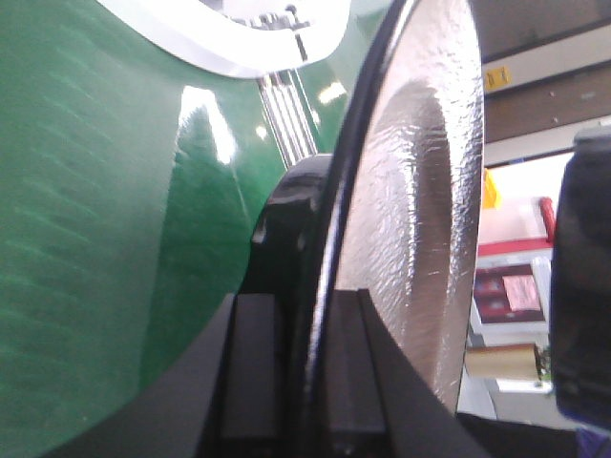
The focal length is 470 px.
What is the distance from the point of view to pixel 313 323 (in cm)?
8.8

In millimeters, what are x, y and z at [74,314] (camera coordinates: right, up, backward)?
(-144, -67, -309)

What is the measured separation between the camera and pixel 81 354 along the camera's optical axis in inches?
12.07

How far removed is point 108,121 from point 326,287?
13.00 inches

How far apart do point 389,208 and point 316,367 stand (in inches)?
4.81

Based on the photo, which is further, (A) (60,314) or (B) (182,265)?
(B) (182,265)

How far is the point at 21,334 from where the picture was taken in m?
0.28

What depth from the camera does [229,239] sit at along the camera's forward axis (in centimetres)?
45.6

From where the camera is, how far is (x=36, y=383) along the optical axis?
10.97 inches

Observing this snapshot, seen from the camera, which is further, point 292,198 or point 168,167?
point 168,167

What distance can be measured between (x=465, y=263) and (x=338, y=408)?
20.0cm

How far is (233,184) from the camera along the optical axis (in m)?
0.49

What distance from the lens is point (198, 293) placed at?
1.327ft

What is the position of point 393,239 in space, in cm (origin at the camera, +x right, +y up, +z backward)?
(4.3, -1.2, -20.7)

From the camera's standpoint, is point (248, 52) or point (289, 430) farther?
point (248, 52)

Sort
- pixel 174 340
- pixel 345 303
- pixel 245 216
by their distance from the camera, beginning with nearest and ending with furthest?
1. pixel 345 303
2. pixel 174 340
3. pixel 245 216

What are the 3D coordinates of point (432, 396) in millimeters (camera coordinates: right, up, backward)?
(23, -31, -78)

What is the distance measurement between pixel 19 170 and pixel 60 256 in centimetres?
6.0

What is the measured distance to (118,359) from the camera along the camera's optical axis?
0.33 m

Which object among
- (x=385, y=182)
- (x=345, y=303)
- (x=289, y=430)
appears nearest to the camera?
(x=289, y=430)

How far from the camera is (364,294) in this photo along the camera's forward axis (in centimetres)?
10.7

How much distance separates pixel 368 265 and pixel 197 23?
337 mm

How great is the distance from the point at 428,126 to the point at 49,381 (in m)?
0.26
